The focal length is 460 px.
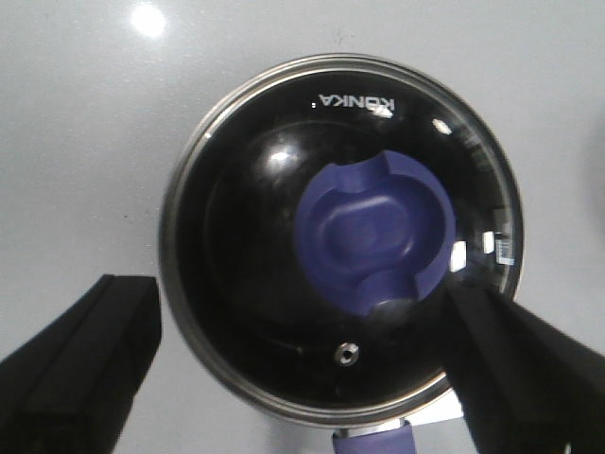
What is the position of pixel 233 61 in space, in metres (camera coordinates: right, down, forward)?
(-0.046, -0.096, 0.311)

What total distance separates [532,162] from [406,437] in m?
0.21

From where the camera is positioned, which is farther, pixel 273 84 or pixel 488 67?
pixel 488 67

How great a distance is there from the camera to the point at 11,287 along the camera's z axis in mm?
285

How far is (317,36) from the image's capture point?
318 mm

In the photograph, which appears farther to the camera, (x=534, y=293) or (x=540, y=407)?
(x=534, y=293)

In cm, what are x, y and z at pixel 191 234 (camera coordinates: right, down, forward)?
(-5.1, 1.3, 21.2)

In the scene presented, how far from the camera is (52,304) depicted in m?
0.29

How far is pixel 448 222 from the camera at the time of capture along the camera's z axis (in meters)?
0.18

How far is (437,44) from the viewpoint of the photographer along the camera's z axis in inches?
12.89

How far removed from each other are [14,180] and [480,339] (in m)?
0.30

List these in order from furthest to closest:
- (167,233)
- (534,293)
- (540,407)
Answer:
(534,293)
(167,233)
(540,407)

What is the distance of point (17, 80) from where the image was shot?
29.6 centimetres

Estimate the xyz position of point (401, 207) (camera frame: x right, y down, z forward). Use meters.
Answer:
(0.038, 0.001, 0.178)

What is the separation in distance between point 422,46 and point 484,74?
4.9 centimetres

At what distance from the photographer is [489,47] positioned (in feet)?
1.09

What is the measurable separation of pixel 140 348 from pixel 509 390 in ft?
0.23

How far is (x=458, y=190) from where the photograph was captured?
22.9 cm

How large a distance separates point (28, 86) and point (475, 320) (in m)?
0.31

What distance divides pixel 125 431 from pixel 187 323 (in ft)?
0.42

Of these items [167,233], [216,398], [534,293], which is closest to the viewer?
[167,233]

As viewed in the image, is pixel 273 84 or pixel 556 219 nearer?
pixel 273 84

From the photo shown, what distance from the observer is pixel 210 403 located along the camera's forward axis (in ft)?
0.96
